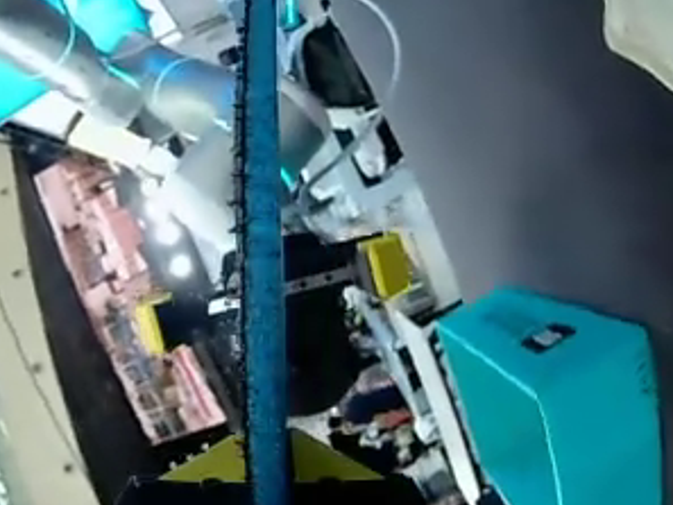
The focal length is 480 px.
Prompt: What's the distance to the spot at (41, 48) from the camera position? Give it in inches. Reply in plain English.
Response: I'd estimate 16.4 inches.

Prompt: closer to camera: the spot at (533, 186) or the spot at (14, 281)? Reply in plain English.
Response: The spot at (533, 186) is in front.

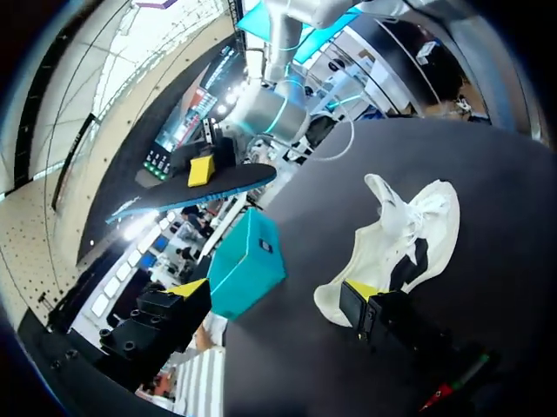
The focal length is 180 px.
Prompt: What's the distance to the spot at (384, 163) from the camera position? Give it in inches. Reply in plain English.
Response: I'd estimate 17.4 inches.

Prompt: closer to camera: the spot at (402, 228) or the spot at (359, 261)? Reply in plain English.
Response: The spot at (402, 228) is in front.

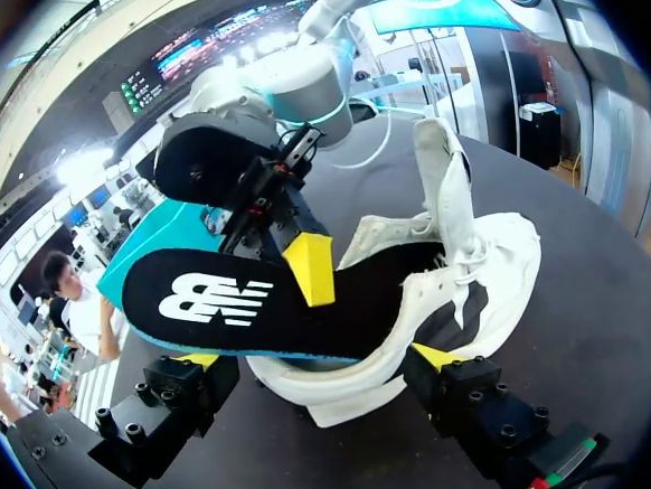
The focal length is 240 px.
Prompt: What's the distance to the spot at (310, 231) from the camera position? Give it in inches. Reply in plain English.
Response: I'd estimate 5.3 inches.

Prompt: closer to camera: the spot at (355, 353) or the spot at (507, 241)? Reply in plain English.
Response: The spot at (355, 353) is in front.

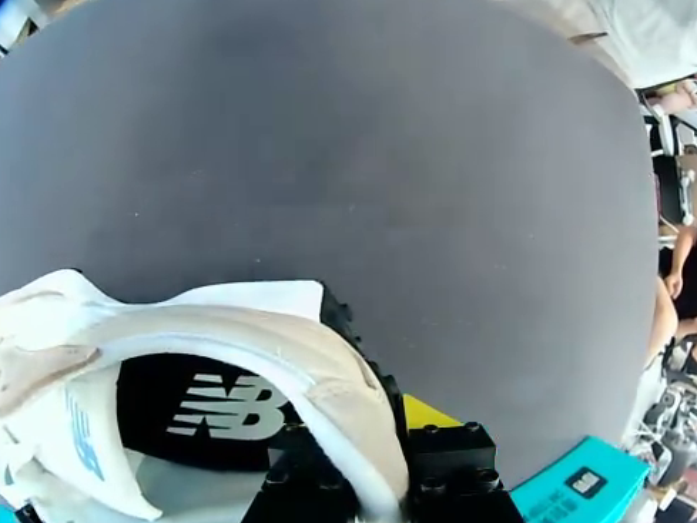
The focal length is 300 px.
Prompt: What's the distance to the spot at (426, 388) from the camera position? Give it in inches. Reply in plain English.
Response: I'd estimate 9.1 inches.

Prompt: closer to camera: the spot at (602, 97) or the spot at (324, 195)? Reply in plain English.
Response: The spot at (324, 195) is in front.

